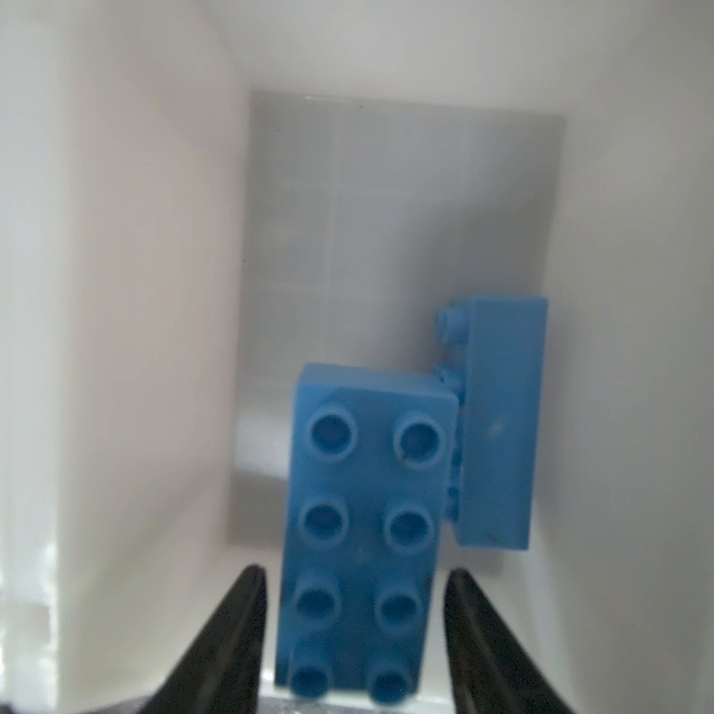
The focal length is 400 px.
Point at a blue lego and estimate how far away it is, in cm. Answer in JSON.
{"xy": [491, 331], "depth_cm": 9.9}
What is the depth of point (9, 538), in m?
0.063
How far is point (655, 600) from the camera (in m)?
0.068
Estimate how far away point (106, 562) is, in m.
0.075
